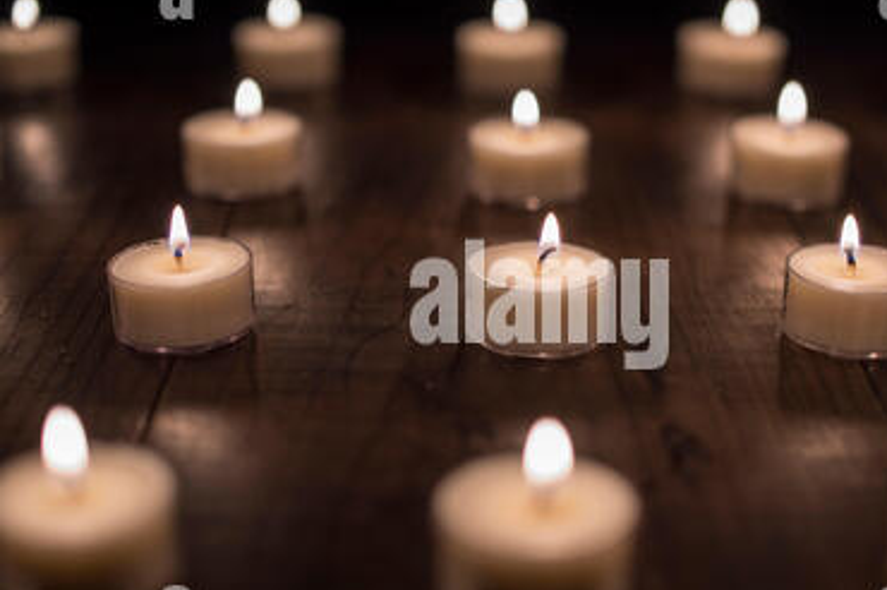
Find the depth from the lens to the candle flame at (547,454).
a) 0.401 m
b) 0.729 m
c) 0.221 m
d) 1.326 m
a)
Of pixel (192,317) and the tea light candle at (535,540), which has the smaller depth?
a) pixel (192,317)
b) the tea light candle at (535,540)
b)
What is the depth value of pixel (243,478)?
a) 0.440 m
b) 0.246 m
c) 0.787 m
a)
